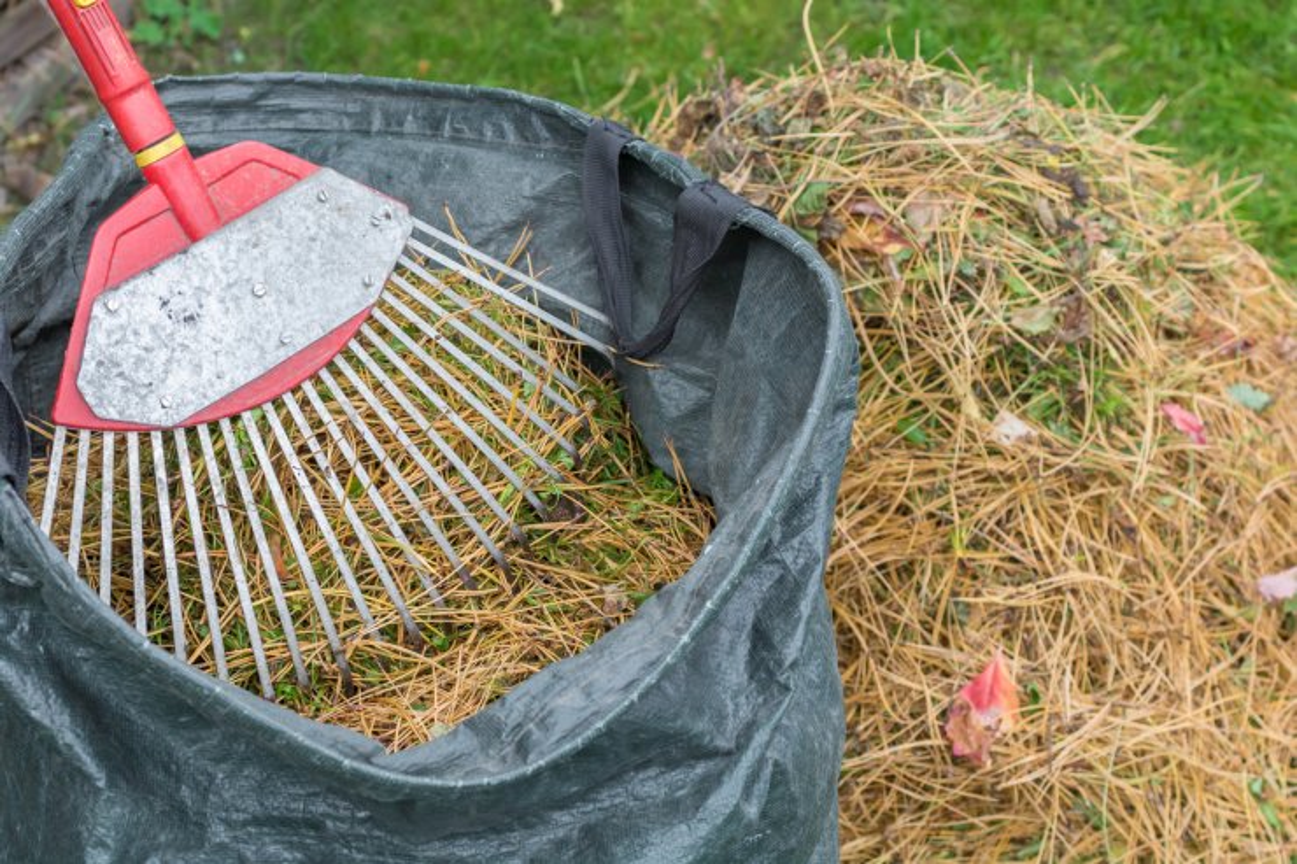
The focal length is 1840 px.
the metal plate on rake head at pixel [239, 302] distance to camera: 4.1 ft
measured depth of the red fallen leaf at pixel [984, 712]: 4.2 ft
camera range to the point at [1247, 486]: 4.6 ft
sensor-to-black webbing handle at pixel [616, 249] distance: 4.2 ft
